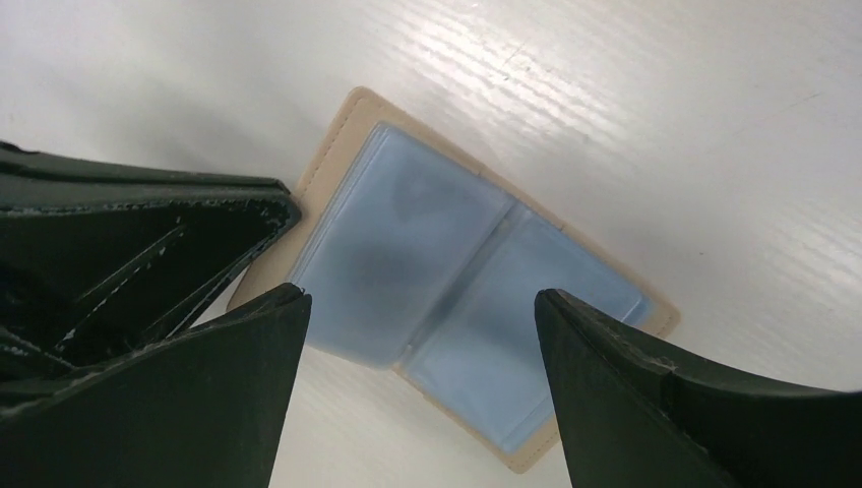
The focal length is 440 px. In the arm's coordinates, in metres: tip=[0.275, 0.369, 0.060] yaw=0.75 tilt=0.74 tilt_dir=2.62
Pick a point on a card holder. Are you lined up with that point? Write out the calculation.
Card holder: pixel (423, 251)
Where the gripper would land if lowered straight down: (445, 270)
Offset right in the image ≈ -0.009 m
Offset up in the image ≈ 0.008 m
Image right, in the arm's axes = (cos(yaw), sin(yaw)) = (cos(0.75), sin(0.75)) = (0.732, 0.682)
Image up, in the arm's axes = (-sin(yaw), cos(yaw)) = (-0.682, 0.732)
Move = offset right × image right + offset up × image up = -0.009 × (0.732, 0.682) + 0.008 × (-0.682, 0.732) = (-0.012, 0.000) m
Goal = tip + move = (0.275, 0.369) + (-0.012, 0.000) = (0.263, 0.369) m
Distance to move = √((-0.012)² + 0.000²) = 0.012 m
Lined up (within 0.02 m)? 0.012 < 0.02, so yes
